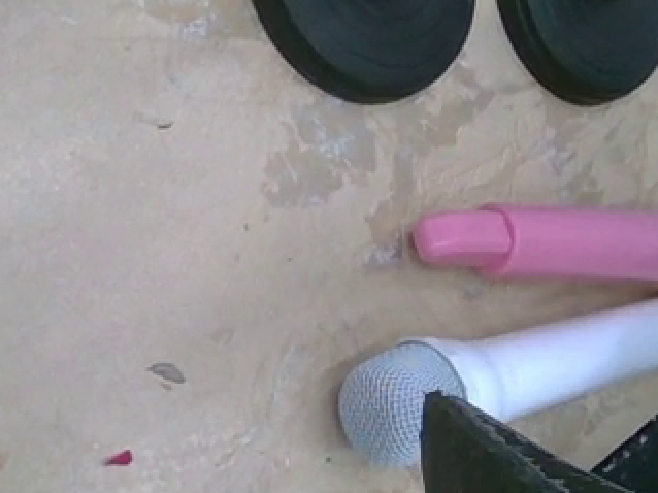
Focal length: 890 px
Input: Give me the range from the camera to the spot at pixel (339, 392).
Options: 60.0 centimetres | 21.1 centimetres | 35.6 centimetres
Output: 35.6 centimetres
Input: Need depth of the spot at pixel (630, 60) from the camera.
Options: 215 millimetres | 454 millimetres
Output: 454 millimetres
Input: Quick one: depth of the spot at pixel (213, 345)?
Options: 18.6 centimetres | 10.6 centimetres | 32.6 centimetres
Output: 32.6 centimetres
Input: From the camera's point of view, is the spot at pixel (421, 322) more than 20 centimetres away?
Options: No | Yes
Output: Yes
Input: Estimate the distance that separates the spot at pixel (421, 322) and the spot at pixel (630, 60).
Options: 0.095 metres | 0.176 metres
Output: 0.176 metres
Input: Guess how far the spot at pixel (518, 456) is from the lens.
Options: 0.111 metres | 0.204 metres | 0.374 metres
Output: 0.111 metres
